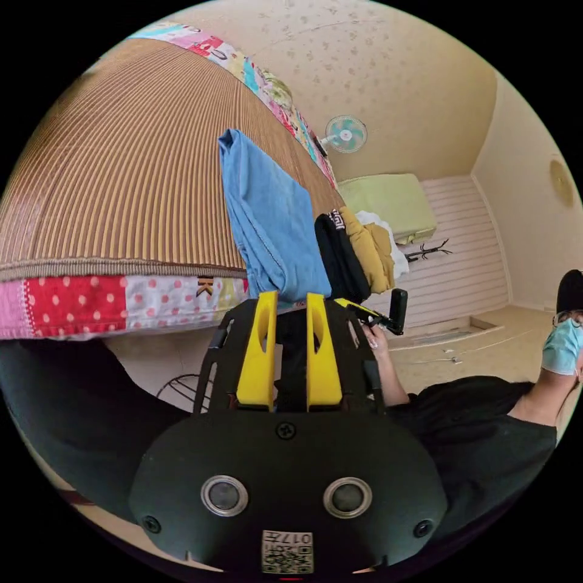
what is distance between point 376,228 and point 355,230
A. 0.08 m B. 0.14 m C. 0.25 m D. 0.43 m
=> B
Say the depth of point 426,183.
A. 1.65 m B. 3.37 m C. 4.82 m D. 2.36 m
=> A
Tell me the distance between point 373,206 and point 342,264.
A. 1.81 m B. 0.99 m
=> A
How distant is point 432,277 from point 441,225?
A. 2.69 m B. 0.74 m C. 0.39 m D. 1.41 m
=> B
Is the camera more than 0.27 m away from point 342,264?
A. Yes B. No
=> A
